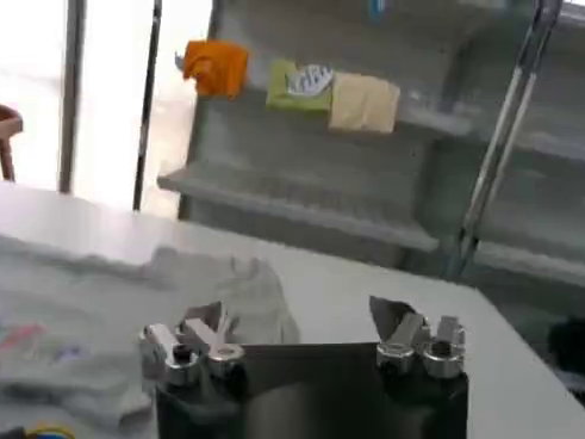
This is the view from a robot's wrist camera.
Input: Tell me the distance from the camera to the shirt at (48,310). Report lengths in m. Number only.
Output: 0.36
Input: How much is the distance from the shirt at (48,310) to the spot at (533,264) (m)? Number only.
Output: 1.32
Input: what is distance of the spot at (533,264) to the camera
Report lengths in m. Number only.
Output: 1.22
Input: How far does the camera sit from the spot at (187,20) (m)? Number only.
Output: 1.64
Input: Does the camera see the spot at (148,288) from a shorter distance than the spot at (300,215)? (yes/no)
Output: Yes
